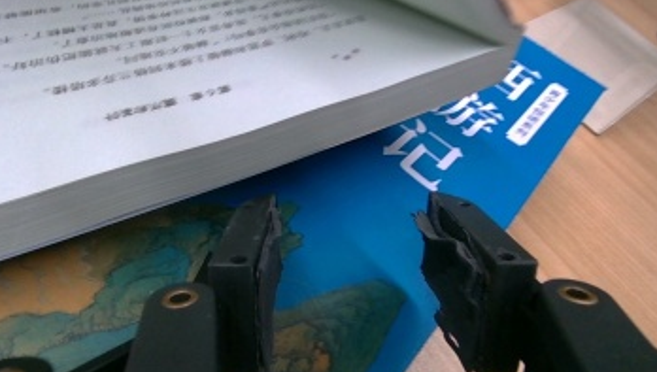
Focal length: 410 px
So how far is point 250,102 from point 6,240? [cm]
approximately 5.7 cm
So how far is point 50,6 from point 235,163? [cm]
approximately 7.7 cm
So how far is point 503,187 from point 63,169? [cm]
approximately 13.1 cm
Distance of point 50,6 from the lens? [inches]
approximately 4.5 in
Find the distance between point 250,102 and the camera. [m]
approximately 0.097 m
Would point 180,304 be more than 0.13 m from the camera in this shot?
no
